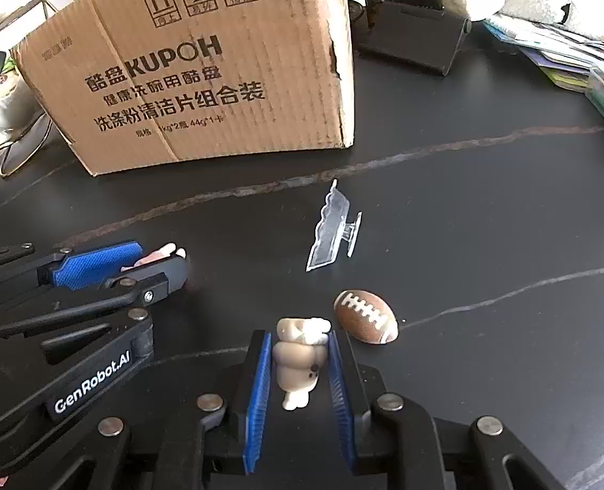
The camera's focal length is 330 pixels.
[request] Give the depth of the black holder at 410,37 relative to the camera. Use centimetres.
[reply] 26.6
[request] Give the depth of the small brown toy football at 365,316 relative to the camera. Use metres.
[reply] 0.133
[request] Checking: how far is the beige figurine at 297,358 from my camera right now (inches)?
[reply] 4.3
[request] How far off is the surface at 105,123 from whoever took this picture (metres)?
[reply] 0.203
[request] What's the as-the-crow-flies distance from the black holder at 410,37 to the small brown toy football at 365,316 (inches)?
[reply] 11.1
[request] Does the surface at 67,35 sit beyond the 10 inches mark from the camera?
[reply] no
